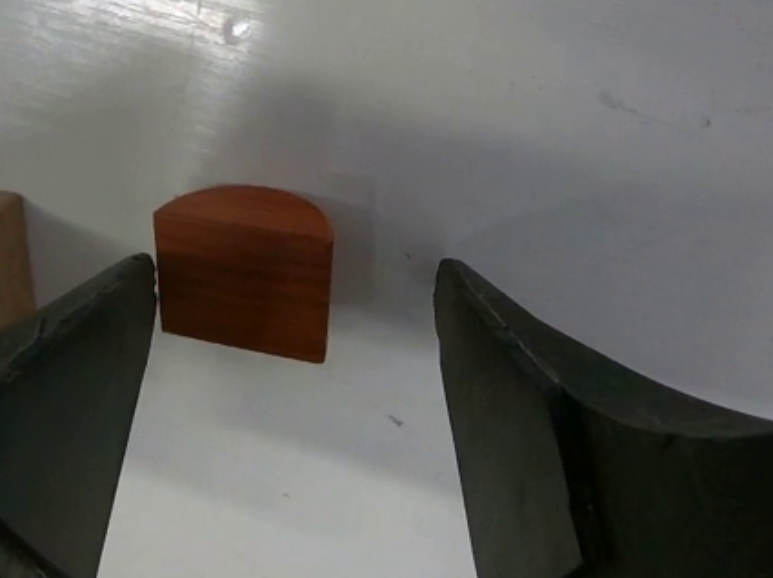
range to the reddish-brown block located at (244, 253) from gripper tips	0.015 m.
